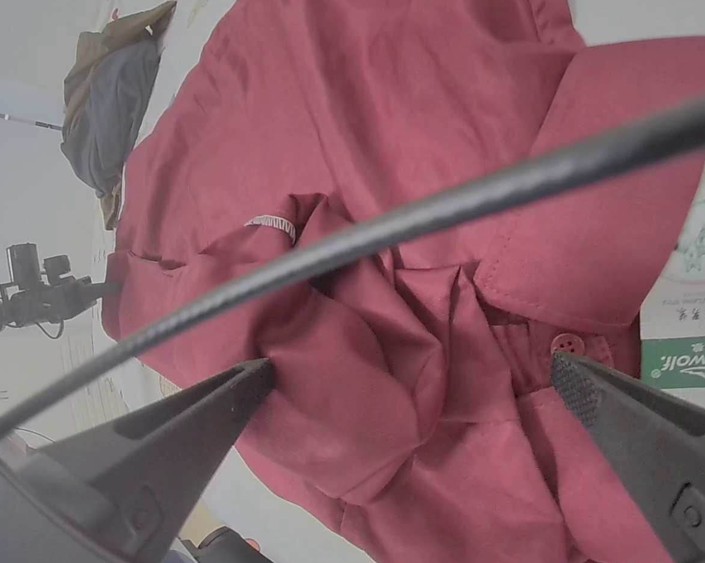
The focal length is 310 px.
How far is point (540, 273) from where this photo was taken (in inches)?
3.33

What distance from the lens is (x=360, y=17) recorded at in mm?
134

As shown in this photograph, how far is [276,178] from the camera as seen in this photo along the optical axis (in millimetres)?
184

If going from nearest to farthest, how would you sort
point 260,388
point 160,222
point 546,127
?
point 546,127 → point 260,388 → point 160,222

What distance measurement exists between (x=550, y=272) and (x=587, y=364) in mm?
30

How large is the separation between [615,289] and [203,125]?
325mm

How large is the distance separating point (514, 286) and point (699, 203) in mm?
63

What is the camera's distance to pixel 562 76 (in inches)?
2.75

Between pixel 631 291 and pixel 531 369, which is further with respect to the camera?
pixel 531 369

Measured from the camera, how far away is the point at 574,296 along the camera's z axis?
0.261 ft

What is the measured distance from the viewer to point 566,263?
79 mm

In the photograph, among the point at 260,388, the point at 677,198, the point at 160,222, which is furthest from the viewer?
the point at 160,222

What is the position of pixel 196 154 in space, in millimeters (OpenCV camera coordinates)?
(-159, -117, 282)

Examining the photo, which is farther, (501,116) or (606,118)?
(501,116)

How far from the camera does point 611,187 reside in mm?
66

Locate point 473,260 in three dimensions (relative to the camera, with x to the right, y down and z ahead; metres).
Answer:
(0.044, -0.007, 0.111)

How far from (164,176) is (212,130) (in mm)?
99

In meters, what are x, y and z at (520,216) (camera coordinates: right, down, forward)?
(0.051, -0.018, 0.086)

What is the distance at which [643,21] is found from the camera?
56 millimetres

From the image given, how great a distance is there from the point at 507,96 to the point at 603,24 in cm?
5.7

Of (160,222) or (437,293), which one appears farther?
(160,222)

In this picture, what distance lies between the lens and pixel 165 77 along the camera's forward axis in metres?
0.422

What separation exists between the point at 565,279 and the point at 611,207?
2.5cm
